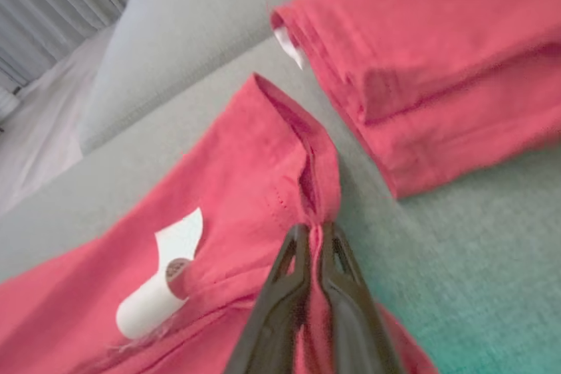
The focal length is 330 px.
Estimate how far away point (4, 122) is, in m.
2.486
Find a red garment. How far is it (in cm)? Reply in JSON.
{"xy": [84, 314], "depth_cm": 14.0}
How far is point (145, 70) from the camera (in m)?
0.477
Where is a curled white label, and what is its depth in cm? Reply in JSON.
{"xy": [157, 286], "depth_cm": 11.5}
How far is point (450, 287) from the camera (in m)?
0.110
